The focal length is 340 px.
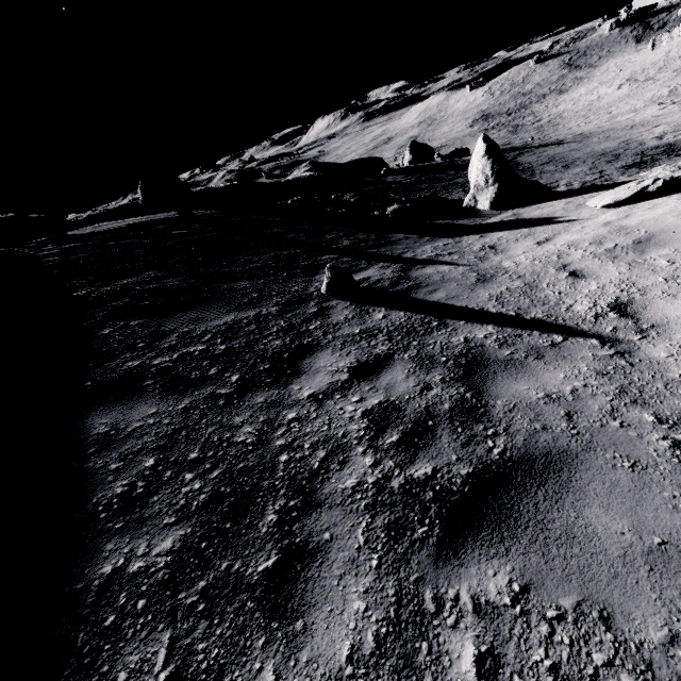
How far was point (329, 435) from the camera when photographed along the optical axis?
3098mm

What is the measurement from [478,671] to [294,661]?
34.8 inches

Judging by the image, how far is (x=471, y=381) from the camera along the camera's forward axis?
3.55 m

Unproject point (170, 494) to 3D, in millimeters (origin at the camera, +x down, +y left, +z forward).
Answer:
(1198, 1322, 2652)

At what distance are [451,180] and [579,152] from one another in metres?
11.4

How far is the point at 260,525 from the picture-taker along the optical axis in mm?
2393

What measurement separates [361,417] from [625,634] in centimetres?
212

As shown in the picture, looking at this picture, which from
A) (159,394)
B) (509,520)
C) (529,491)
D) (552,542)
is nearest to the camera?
(552,542)

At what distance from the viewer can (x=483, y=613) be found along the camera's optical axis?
1.78 metres

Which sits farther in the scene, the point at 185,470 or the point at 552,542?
the point at 185,470

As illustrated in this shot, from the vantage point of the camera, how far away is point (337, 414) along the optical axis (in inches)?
132

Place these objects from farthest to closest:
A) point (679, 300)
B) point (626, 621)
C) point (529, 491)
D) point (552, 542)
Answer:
point (679, 300) > point (529, 491) > point (552, 542) > point (626, 621)

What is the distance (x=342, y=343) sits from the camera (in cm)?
464

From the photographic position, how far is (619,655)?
1.57m

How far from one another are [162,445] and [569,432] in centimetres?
353

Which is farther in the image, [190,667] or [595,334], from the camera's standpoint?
[595,334]

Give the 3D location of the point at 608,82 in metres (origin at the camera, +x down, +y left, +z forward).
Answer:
(-50.02, -51.87, 66.00)

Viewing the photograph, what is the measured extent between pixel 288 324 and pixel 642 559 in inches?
179

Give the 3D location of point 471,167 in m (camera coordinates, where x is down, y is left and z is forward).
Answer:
(-7.39, -5.62, 14.55)

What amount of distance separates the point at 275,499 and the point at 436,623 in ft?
4.27

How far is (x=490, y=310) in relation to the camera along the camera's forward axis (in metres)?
5.02

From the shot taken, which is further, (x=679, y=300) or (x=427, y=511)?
(x=679, y=300)

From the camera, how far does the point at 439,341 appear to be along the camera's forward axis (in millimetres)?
4391
